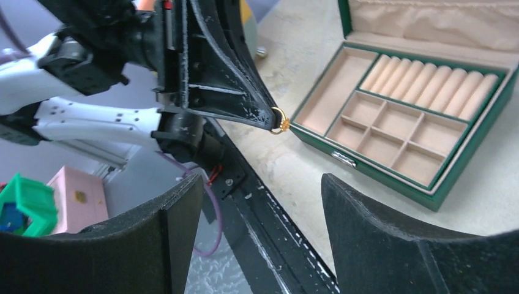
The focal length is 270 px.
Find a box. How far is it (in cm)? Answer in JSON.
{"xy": [403, 105], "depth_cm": 33.2}
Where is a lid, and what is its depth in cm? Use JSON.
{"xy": [476, 24], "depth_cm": 29.1}
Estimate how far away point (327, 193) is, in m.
0.135
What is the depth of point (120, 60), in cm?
28.4
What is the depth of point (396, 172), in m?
0.303
